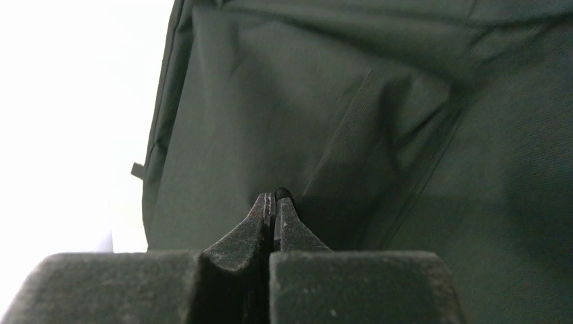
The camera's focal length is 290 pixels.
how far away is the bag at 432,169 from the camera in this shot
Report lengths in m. 0.153m.
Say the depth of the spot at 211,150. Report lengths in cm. 21.3cm.
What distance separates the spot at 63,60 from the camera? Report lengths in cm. 53.9cm.
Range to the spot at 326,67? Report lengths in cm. 16.8cm.
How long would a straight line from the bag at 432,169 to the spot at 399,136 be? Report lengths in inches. 1.0in.
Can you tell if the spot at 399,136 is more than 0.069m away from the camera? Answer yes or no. Yes.
